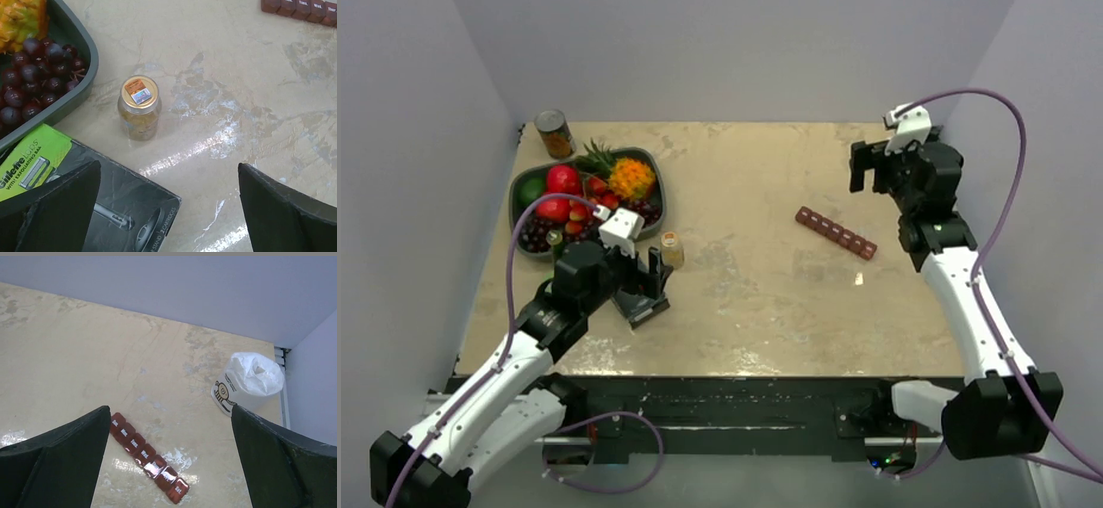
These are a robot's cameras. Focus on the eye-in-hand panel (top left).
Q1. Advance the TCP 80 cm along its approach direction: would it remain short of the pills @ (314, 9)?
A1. no

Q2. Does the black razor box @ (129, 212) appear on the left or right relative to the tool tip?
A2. left

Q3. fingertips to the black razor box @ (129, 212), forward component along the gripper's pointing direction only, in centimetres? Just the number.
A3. 1.8

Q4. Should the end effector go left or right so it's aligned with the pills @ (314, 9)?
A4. right

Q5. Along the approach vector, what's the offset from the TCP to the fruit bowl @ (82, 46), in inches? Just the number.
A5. 8.0

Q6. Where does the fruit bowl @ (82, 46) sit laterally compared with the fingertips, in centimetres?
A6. 11.8 to the left

